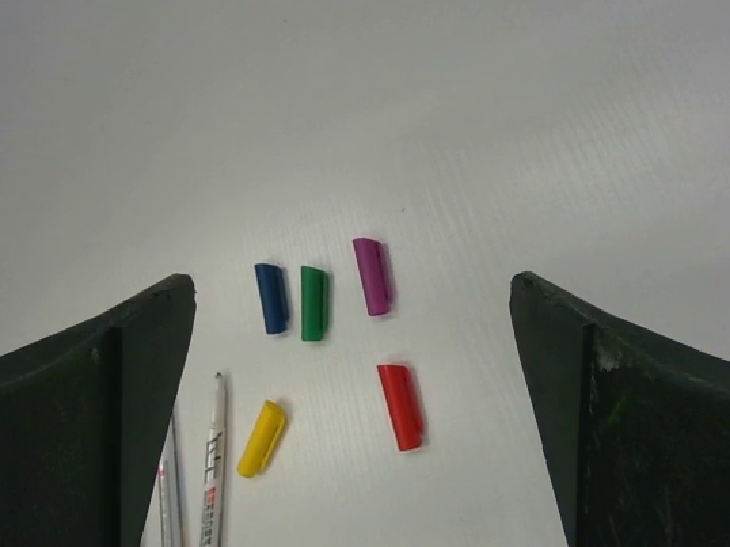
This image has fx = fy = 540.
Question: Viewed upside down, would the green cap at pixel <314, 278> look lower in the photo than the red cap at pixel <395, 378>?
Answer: yes

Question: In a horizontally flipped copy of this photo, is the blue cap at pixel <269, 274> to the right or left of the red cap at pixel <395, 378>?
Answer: right

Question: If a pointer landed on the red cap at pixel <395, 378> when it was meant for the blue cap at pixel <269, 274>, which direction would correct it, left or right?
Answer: left

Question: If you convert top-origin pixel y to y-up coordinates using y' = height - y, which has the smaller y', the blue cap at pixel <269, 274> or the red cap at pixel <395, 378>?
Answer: the red cap

